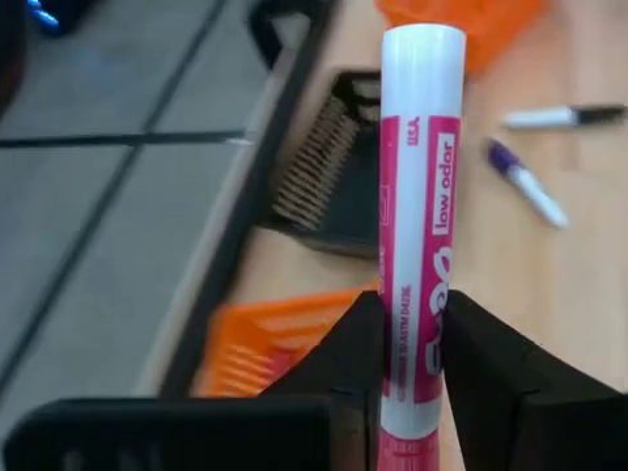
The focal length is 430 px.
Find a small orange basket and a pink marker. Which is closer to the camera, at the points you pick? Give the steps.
Small orange basket: pixel (263, 335), depth ≈ 27.3 cm
Pink marker: pixel (423, 47), depth ≈ 8.1 cm
Comparison: 8.1 < 27.3
Closer to the camera: pink marker
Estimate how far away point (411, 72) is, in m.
0.082
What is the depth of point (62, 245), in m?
1.736
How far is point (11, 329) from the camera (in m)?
1.565
